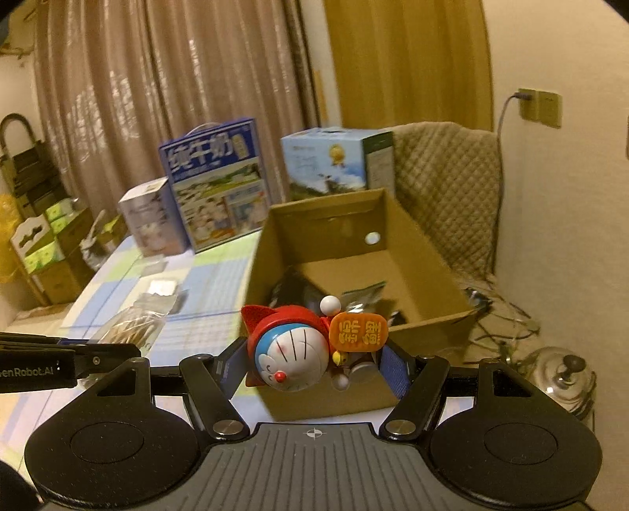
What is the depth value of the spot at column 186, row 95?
131 centimetres
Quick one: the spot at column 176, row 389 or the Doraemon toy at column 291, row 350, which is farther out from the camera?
The Doraemon toy at column 291, row 350
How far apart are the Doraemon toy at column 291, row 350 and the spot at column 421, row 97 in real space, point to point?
83 centimetres
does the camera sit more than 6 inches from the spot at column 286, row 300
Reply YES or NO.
YES
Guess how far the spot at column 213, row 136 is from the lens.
56 centimetres
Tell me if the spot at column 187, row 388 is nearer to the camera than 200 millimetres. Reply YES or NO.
YES
